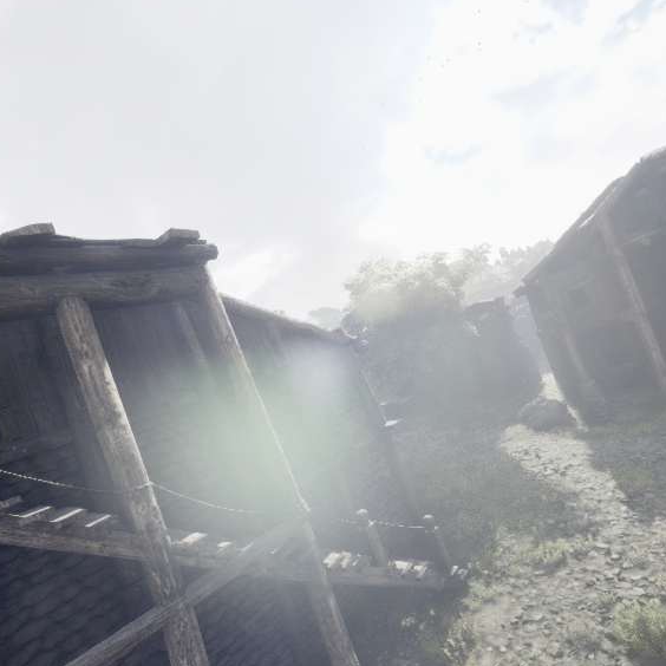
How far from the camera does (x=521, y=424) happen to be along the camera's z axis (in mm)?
17307

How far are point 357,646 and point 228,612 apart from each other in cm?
318

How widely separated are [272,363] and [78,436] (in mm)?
4586

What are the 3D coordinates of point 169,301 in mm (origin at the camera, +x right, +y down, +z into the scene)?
(-3875, -739, 9189)

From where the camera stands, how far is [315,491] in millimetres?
9957

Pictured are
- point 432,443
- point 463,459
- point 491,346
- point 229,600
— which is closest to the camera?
point 229,600

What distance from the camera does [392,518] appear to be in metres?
11.4

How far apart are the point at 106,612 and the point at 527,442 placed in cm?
1491

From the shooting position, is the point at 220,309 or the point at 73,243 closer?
the point at 73,243

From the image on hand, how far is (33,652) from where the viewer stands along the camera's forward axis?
608 centimetres

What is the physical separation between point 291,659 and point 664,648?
6.97 meters

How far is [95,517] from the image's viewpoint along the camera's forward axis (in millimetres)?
6002

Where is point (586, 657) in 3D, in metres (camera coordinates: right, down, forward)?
(4.38, 5.60, 6.37)

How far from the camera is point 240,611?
798 centimetres

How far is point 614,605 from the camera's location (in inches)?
280

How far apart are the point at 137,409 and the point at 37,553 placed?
269 centimetres

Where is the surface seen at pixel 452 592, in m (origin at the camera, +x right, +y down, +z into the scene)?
(2.95, 6.35, 9.18)

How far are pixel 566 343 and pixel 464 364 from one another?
40.7 ft

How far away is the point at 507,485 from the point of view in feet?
40.8

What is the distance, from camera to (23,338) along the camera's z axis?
7.25 metres

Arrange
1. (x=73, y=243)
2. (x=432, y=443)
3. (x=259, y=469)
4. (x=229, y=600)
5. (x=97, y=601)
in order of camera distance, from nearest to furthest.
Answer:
1. (x=73, y=243)
2. (x=97, y=601)
3. (x=229, y=600)
4. (x=259, y=469)
5. (x=432, y=443)

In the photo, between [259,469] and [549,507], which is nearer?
[259,469]

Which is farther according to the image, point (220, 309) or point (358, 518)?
point (358, 518)
